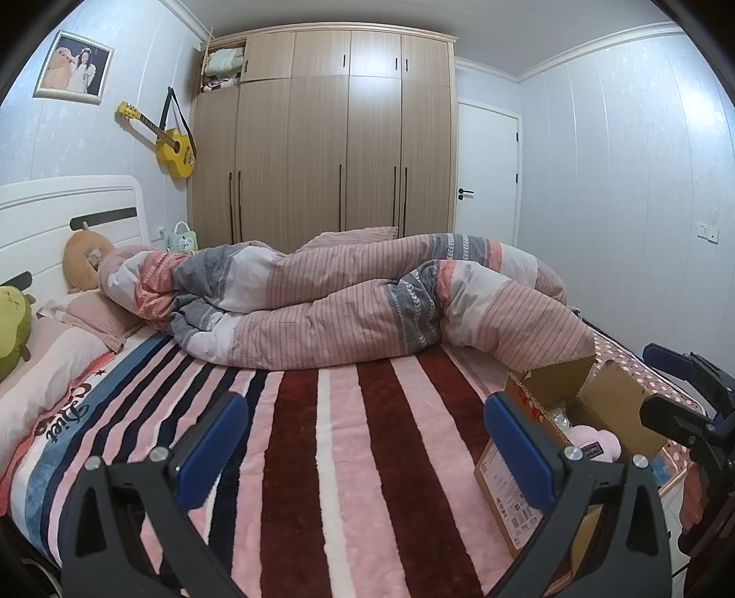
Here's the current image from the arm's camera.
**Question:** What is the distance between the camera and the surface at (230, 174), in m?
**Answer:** 1.784 m

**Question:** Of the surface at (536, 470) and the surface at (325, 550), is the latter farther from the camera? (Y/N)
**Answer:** Y

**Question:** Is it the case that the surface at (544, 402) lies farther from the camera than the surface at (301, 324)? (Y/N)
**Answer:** N

